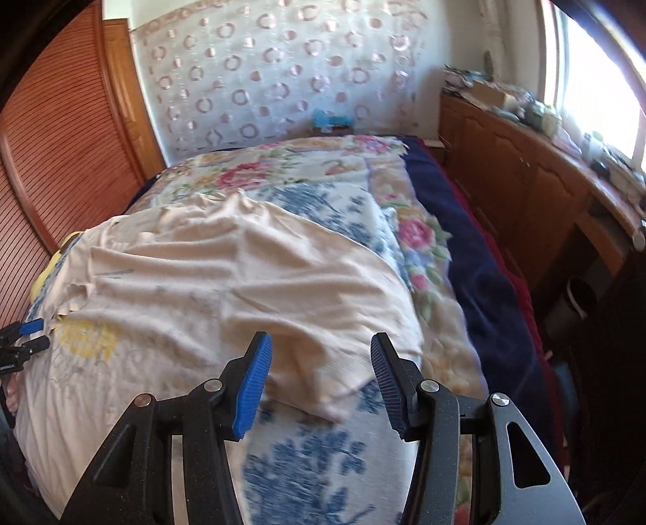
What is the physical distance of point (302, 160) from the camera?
3.876ft

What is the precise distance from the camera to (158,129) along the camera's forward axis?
1562 millimetres

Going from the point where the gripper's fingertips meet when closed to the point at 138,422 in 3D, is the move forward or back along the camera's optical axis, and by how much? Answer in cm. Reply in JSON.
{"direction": "back", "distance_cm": 7.7}

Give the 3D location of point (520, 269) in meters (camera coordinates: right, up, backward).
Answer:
(0.940, 0.037, -0.914)

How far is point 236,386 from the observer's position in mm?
74

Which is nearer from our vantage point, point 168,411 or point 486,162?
point 168,411

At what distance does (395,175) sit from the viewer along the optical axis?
1014 millimetres

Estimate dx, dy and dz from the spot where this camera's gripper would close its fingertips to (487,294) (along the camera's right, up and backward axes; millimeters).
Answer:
(443, -10, -436)

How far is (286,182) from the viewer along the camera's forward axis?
104.7 cm

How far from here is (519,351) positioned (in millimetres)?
440

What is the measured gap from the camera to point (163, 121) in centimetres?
151.6

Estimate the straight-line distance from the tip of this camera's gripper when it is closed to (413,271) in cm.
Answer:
58.0

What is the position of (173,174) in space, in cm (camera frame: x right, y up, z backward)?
(-91.7, 64.3, -129.4)

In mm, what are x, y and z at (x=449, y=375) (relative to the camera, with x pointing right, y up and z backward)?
(270, -207, -452)

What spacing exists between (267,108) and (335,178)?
1114mm

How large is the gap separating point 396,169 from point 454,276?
653 millimetres

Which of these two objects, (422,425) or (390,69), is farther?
(390,69)

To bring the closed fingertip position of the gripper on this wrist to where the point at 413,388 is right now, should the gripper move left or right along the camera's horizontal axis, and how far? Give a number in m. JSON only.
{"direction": "right", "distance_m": 0.030}

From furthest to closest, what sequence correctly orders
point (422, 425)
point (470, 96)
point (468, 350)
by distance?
point (470, 96) → point (468, 350) → point (422, 425)

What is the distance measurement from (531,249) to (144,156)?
269.9 cm

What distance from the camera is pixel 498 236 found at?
3.570ft

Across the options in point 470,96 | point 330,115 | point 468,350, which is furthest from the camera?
point 330,115

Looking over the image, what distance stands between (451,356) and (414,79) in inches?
73.71

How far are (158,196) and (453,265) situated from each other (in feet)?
4.528

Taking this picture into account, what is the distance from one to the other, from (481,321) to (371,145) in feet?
3.665

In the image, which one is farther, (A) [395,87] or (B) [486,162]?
(A) [395,87]

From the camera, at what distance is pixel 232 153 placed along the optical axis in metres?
1.378
